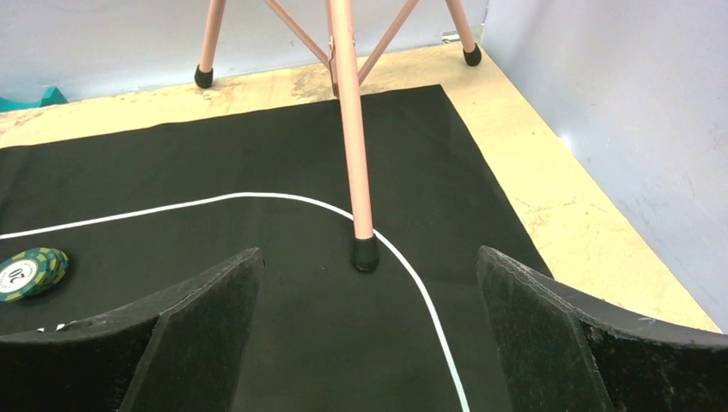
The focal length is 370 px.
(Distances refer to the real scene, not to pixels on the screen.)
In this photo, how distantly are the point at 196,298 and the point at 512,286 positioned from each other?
0.293ft

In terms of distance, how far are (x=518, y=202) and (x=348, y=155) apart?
0.534 ft

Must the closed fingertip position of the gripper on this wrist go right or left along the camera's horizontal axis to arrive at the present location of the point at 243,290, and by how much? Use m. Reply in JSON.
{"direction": "left", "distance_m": 0.042}

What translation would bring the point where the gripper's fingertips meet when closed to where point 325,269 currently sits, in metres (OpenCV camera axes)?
(-0.033, 0.018, 0.137)

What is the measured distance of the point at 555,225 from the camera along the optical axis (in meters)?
0.307

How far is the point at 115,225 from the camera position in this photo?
316mm

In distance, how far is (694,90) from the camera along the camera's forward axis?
0.819 feet

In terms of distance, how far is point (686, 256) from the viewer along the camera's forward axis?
10.87 inches

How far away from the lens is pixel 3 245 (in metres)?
0.305

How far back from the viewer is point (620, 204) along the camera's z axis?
1.067ft

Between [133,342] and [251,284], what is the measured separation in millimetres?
67

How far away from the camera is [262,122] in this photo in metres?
0.399

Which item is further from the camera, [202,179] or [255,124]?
[255,124]

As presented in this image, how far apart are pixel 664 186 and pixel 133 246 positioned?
0.423 meters

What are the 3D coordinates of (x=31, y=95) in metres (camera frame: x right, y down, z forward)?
(-0.400, -0.136, 0.434)

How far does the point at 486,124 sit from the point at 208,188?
283 millimetres

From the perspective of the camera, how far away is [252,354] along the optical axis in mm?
247

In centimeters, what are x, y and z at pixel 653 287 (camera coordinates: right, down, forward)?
(20.8, 5.6, 27.0)

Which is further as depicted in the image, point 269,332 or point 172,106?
point 172,106

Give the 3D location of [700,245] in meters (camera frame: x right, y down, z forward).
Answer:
(0.237, 0.025, 0.265)

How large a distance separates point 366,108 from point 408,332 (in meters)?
0.252

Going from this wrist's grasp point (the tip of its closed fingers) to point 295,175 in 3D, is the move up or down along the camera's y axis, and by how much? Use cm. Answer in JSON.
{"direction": "up", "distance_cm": 5.9}

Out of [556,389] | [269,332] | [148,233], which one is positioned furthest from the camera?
[148,233]

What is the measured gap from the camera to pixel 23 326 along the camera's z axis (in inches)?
10.27

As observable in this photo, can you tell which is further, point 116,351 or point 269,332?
point 269,332

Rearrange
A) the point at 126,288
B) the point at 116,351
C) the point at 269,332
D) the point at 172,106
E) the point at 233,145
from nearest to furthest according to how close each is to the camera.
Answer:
the point at 116,351 → the point at 269,332 → the point at 126,288 → the point at 233,145 → the point at 172,106

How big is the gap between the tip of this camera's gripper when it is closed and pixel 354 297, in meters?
0.128
